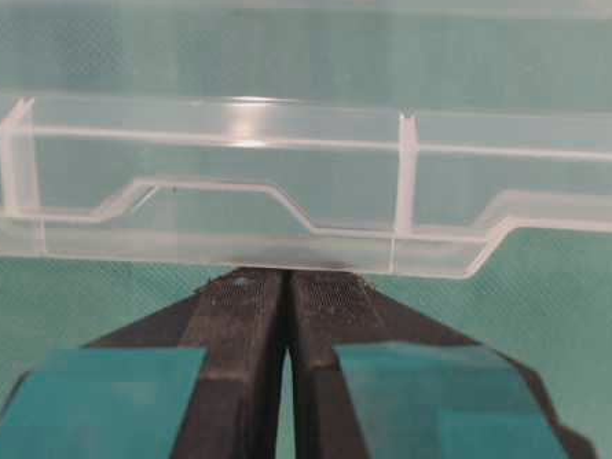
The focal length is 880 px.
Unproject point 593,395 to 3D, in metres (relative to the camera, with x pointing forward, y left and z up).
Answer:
(0.241, -0.078, -0.045)

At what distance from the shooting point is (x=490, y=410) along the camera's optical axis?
0.256 feet

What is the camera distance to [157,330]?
100mm

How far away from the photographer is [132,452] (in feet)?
0.23

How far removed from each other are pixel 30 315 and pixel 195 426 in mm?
146

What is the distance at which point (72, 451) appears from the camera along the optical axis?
70 mm

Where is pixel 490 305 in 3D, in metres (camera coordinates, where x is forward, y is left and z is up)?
(0.228, -0.047, -0.020)

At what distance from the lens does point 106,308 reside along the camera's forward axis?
0.695ft

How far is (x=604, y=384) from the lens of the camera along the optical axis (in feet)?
0.79

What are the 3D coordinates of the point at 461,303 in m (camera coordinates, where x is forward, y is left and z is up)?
(0.226, -0.040, -0.019)

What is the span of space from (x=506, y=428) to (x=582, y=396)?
0.583ft

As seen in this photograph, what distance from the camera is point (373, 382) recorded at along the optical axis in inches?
3.28

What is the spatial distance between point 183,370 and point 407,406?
22mm

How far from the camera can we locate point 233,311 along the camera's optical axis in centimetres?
10.8

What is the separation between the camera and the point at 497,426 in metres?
0.08
